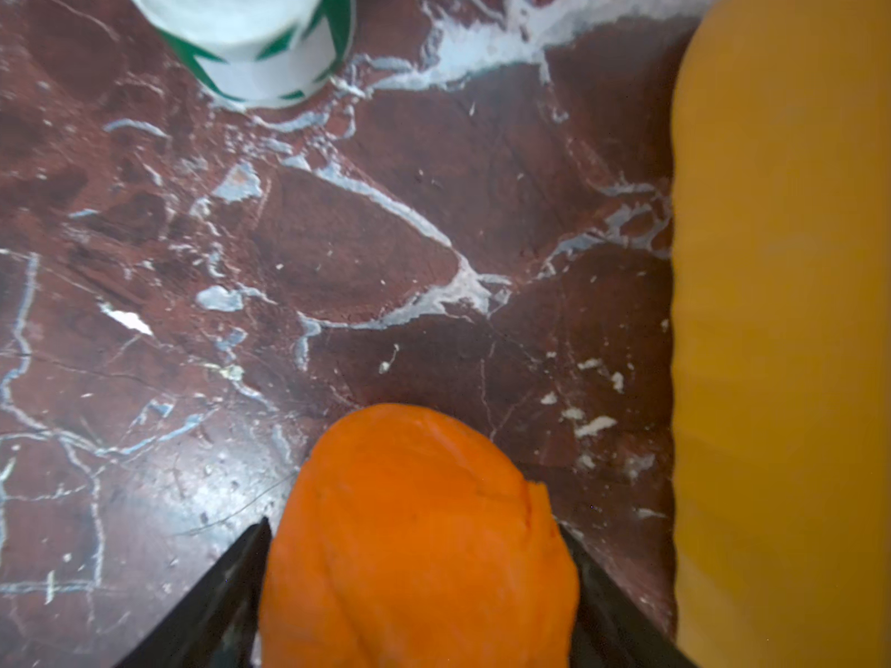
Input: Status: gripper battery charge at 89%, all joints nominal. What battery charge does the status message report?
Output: 89%
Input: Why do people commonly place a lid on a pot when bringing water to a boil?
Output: A lid retains heat and steam, so the water boils sooner.
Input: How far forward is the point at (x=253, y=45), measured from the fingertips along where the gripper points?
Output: roughly 3.9 cm
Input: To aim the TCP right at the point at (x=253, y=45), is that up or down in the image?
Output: up
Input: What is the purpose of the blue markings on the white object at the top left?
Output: The markings on that white object are green rather than blue, and their purpose is not evident.
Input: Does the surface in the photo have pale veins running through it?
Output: Yes, pale veins run across the surface.
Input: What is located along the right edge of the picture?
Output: It is a large, smooth yellow object with a slightly wavy left edge.
